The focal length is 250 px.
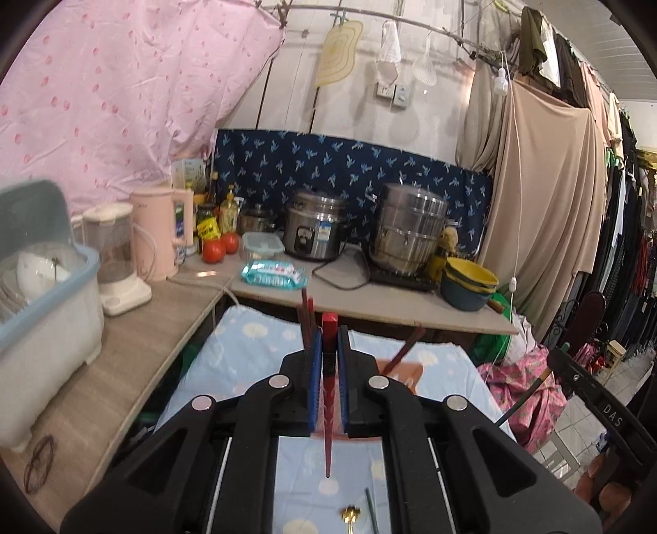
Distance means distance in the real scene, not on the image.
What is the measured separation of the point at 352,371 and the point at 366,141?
1.31 meters

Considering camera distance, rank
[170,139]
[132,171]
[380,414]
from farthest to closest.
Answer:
1. [170,139]
2. [132,171]
3. [380,414]

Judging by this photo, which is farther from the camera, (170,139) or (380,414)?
(170,139)

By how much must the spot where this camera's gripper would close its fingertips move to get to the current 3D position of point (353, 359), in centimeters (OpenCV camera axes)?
(0.9, 0.1, -3.9)

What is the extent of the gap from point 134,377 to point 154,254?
0.35 m

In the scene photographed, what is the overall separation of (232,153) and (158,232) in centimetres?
75.2

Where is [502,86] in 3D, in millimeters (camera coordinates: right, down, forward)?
(779, -811, 710)

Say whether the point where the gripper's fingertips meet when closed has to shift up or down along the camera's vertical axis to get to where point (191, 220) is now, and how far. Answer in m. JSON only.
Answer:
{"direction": "up", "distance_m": 0.157}

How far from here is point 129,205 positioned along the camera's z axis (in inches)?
17.77

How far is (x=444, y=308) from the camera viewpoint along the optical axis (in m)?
0.86

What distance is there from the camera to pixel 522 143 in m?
0.88

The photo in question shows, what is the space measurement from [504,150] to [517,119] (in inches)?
7.74

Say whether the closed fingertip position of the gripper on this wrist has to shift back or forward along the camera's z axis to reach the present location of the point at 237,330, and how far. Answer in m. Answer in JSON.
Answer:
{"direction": "forward", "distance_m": 0.425}

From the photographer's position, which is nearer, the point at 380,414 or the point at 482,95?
the point at 380,414

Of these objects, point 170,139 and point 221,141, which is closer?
point 170,139

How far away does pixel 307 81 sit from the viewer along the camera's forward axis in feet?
3.49

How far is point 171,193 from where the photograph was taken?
0.55 m

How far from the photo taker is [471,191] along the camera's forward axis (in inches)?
43.39

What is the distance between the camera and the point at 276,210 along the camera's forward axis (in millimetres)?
1259

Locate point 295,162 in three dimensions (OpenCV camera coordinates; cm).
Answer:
(-16.4, -49.6, 113.4)

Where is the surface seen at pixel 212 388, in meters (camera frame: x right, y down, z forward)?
(-0.211, 0.220, 0.383)

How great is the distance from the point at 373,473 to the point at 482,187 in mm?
1322

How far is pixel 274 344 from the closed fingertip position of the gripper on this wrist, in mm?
455

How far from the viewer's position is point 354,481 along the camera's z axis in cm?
27.9

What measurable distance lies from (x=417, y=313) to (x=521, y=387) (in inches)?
24.89

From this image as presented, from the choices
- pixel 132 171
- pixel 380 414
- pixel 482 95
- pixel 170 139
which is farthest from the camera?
pixel 482 95

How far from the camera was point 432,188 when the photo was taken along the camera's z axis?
1.16 meters
